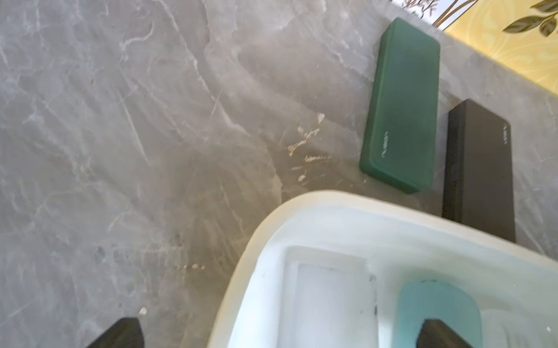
A string stretched from point x=243, y=219 to point x=322, y=30 would measure 232 millimetres.
Of the two, point x=68, y=333 and point x=302, y=135, the farther is point x=302, y=135.
Comparing point x=243, y=219 with point x=466, y=220, the nearer to the camera is point x=243, y=219.
